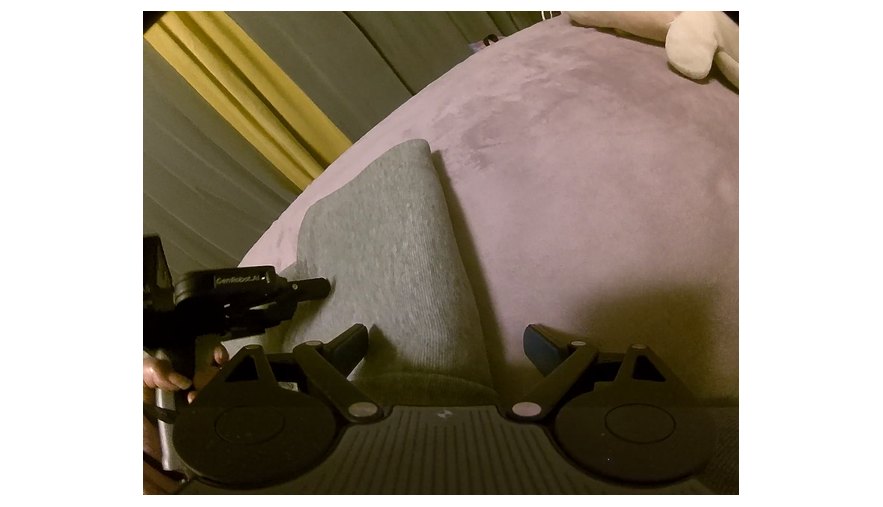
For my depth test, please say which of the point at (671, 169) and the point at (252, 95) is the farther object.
the point at (252, 95)
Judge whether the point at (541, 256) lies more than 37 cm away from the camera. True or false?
false
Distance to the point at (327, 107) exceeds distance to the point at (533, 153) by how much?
69.8 cm
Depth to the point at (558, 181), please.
20.5 cm
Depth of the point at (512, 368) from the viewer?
15.1 cm
